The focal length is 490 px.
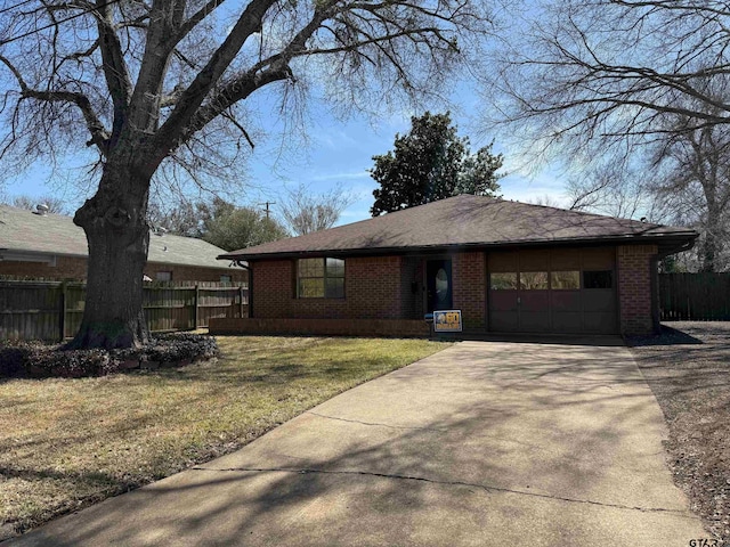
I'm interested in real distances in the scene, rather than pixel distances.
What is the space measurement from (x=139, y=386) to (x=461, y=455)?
5151 millimetres

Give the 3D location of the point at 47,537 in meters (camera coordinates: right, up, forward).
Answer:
(-1.95, -1.62, 3.00)

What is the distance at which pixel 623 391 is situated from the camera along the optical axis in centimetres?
634

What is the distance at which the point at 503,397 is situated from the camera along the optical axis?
20.1 feet

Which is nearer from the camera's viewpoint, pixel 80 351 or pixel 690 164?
pixel 80 351

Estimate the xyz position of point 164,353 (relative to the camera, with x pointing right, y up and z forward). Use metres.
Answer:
(-3.59, -1.44, 8.77)

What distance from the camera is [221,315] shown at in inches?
794

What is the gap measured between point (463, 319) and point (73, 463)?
11.3 metres

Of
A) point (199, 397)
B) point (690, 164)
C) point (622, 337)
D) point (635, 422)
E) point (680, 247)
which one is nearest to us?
point (635, 422)

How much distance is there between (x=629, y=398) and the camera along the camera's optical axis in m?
5.97

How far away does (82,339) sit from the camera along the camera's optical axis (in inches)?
355

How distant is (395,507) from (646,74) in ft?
52.7

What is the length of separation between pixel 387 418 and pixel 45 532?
3.14m

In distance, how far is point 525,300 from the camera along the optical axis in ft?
44.7

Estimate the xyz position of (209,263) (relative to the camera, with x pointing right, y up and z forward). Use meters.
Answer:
(-7.99, 0.50, 25.14)

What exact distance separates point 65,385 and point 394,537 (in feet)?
21.6

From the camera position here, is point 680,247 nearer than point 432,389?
No

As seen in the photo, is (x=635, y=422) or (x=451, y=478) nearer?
(x=451, y=478)

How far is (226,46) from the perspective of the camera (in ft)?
29.4

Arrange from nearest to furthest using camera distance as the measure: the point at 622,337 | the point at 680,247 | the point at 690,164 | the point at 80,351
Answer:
the point at 80,351 → the point at 622,337 → the point at 680,247 → the point at 690,164

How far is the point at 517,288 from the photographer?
1373cm

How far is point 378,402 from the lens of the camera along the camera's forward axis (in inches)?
233

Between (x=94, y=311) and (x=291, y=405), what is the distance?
17.7ft
